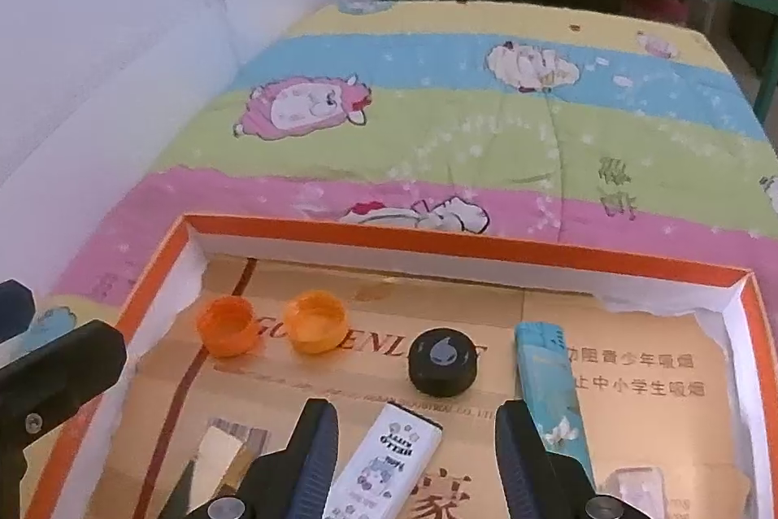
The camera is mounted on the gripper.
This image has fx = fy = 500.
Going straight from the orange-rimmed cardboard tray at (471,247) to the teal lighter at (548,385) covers 2.9 inches.
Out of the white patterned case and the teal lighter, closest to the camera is the white patterned case.
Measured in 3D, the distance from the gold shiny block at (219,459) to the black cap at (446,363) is 4.0 inches.
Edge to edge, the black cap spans 1.2 inches.
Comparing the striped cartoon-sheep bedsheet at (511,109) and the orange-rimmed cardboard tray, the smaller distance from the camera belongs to the orange-rimmed cardboard tray.
